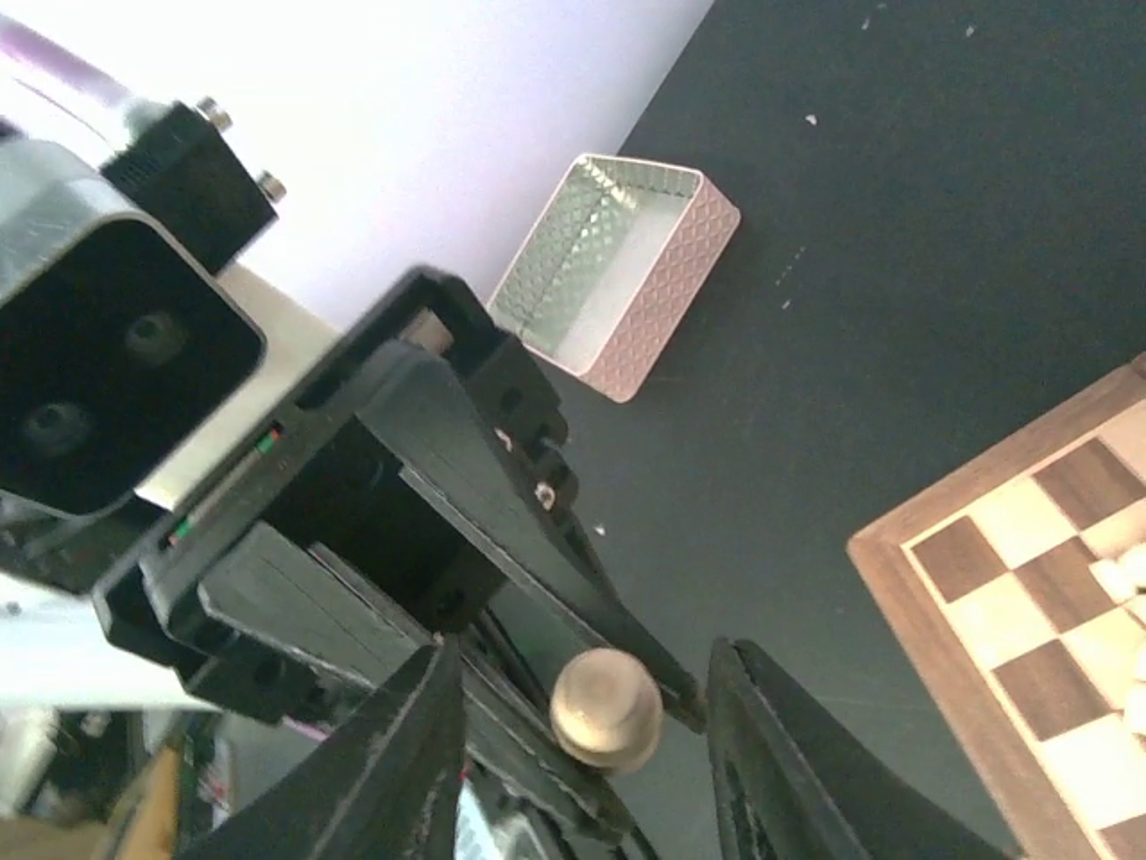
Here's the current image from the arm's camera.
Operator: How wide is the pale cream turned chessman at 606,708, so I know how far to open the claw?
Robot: Looks like 1.5 cm.
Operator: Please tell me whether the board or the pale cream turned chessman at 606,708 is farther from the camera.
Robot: The board is further.
